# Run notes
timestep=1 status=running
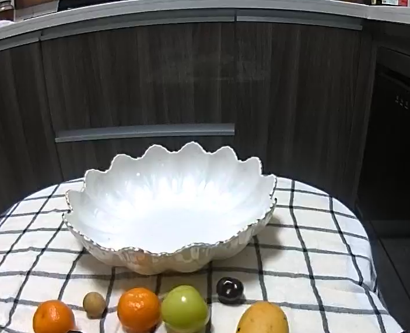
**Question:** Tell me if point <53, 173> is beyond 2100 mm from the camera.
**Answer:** nope

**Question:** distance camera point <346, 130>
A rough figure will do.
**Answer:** approx. 1045 mm

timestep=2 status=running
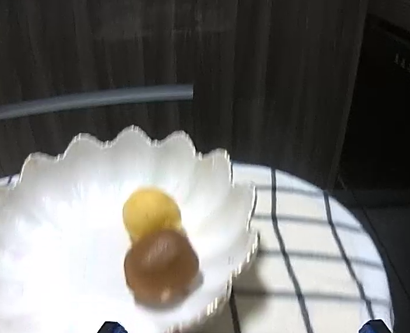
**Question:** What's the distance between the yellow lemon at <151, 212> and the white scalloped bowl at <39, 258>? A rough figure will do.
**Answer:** approx. 137 mm

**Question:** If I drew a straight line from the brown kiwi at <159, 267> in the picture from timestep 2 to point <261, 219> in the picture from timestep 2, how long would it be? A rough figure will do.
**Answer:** approx. 152 mm

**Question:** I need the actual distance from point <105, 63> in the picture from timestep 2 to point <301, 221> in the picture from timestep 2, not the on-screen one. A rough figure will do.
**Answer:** approx. 659 mm

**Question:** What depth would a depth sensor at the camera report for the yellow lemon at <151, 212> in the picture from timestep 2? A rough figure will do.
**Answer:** approx. 322 mm

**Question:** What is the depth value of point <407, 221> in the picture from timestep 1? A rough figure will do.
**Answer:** approx. 739 mm

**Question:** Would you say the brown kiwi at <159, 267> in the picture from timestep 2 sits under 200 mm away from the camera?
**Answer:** nope

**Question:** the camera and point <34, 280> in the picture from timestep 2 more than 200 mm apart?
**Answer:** yep

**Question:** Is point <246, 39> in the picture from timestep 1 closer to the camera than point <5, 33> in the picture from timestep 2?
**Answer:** nope

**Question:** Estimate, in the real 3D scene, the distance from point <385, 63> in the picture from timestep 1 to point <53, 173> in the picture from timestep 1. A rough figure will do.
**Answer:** approx. 1096 mm

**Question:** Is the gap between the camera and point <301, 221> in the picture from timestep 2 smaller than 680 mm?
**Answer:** yep

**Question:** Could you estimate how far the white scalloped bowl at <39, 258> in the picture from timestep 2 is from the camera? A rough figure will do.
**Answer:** approx. 339 mm

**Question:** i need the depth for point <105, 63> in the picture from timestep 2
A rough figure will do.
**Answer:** approx. 840 mm

